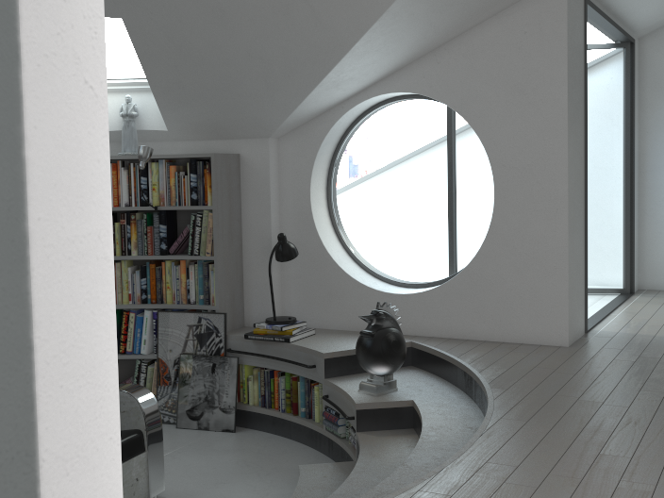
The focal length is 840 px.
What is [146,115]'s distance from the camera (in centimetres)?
660

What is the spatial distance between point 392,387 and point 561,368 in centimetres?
103

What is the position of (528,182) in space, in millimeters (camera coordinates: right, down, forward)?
(1329, -449, 5597)

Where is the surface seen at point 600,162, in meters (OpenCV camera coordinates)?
(9.39, -3.02, 28.86)

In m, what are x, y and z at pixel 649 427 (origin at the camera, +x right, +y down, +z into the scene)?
(1.44, 0.81, 3.77)

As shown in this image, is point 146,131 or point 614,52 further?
point 614,52

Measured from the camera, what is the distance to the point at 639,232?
320 inches

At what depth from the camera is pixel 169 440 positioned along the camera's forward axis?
6.05m

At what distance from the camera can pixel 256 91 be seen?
5.88 metres

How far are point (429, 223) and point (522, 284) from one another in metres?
20.7

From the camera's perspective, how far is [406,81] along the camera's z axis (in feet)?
19.6

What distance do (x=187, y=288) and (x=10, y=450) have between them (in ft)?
17.8

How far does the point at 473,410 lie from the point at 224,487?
159 cm

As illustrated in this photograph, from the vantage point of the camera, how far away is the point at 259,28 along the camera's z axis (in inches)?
206

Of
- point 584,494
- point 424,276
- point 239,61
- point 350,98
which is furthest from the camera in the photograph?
point 424,276

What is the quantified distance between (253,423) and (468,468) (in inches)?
125

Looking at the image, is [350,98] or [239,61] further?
[350,98]

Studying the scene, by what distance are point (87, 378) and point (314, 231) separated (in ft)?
17.1

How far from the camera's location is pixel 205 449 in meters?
5.84

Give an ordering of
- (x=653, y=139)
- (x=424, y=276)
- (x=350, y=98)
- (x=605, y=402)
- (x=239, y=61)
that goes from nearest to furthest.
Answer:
(x=605, y=402) → (x=239, y=61) → (x=350, y=98) → (x=653, y=139) → (x=424, y=276)

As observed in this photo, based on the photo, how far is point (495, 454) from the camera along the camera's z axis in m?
3.48

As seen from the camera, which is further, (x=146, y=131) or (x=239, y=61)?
(x=146, y=131)

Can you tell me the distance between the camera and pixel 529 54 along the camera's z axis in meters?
5.52
